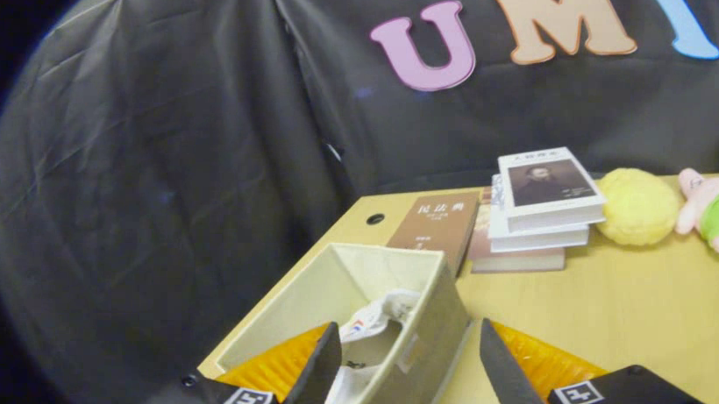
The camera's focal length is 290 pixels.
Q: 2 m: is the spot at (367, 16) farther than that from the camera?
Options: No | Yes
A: No
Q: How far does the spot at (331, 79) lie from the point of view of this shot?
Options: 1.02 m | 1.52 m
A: 1.02 m
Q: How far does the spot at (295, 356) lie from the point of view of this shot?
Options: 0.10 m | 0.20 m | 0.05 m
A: 0.10 m
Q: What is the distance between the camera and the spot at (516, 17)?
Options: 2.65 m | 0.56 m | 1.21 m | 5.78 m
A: 0.56 m
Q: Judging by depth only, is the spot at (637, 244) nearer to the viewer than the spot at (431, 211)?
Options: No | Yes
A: Yes
